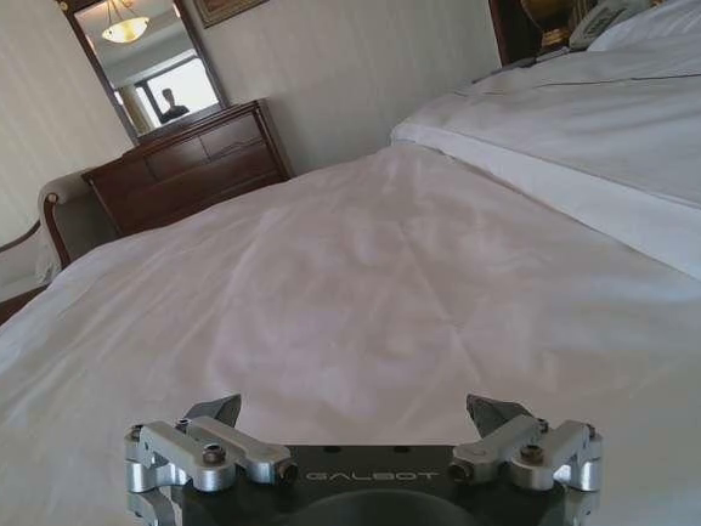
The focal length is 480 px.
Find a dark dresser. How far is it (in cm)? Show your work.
Position in the image: (187, 165)
Edges: (97, 201), (272, 135)
Apparent span = √((272 - 97)² + (201 - 135)²) = 187 px
Actual span ≈ 115.8 cm
Depth = focal length × actual span / apparent span = 480 × 115.8 / 187 = 297.2 cm
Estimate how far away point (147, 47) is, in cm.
298.3
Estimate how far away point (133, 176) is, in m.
2.87
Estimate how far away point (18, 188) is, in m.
3.33
